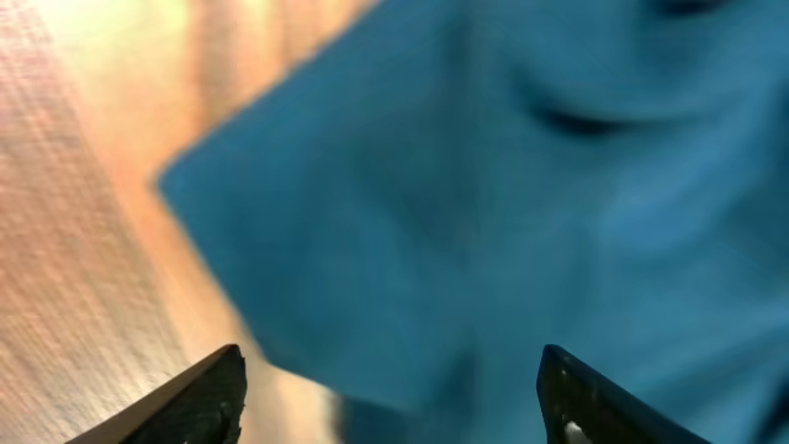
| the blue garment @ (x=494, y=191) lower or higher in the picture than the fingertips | higher |
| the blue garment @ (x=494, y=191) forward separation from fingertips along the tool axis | 0.057 metres |
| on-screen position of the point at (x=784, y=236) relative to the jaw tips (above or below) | above |
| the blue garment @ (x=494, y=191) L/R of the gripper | right |
